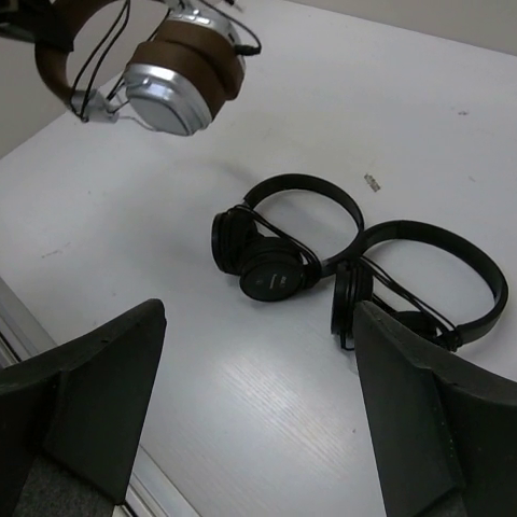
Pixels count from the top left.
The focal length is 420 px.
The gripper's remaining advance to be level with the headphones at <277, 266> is 0.17 m.
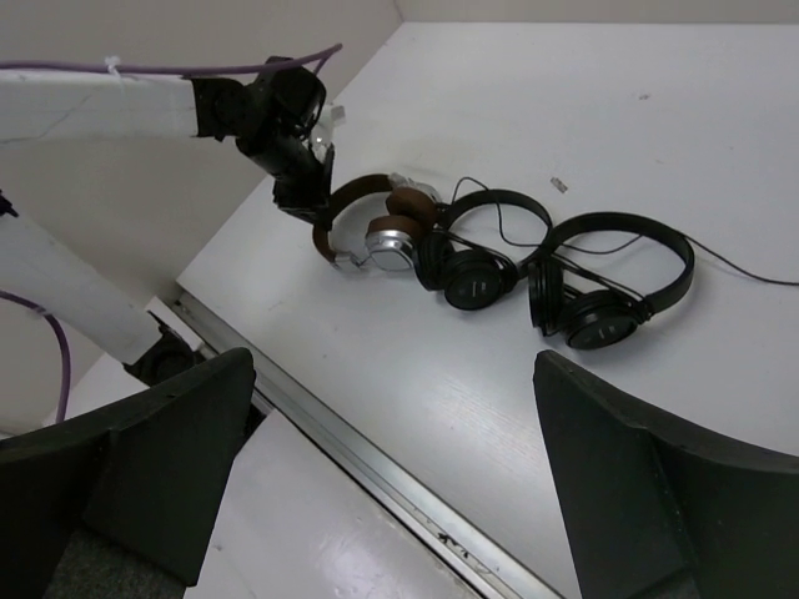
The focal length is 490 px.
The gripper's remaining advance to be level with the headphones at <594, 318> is 0.18 m.
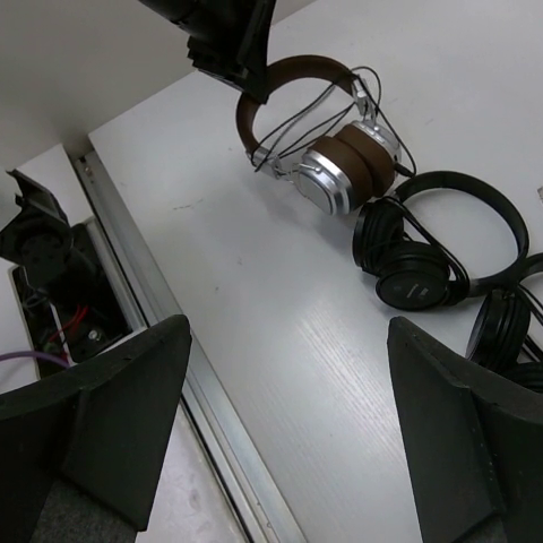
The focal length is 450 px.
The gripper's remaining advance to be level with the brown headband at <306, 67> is 0.40 m.
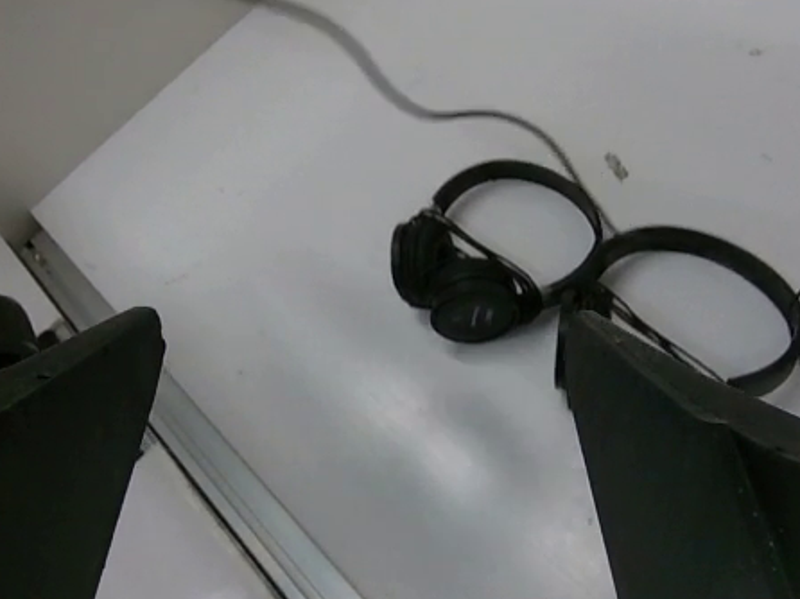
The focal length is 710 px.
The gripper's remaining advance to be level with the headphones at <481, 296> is 0.21 m.
